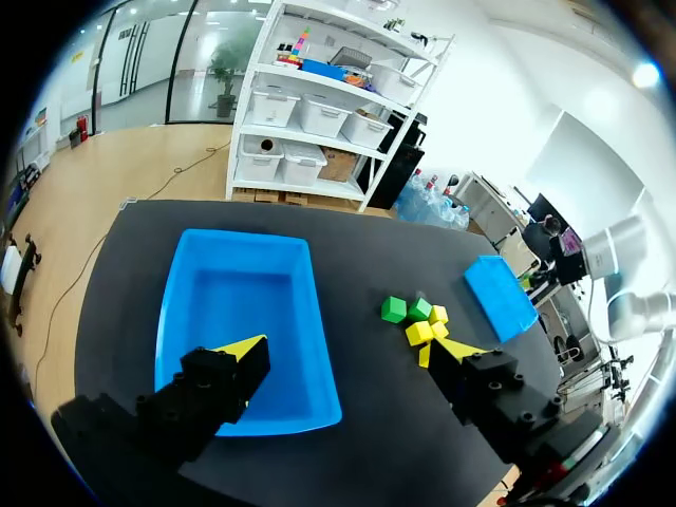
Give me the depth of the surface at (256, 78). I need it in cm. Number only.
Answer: 108.2
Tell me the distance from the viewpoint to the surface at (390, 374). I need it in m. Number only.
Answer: 0.286
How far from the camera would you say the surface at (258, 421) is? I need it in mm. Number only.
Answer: 180
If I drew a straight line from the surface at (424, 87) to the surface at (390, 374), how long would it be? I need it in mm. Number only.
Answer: 1573
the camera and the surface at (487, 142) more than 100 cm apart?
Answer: yes
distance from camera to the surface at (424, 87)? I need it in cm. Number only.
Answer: 107.6
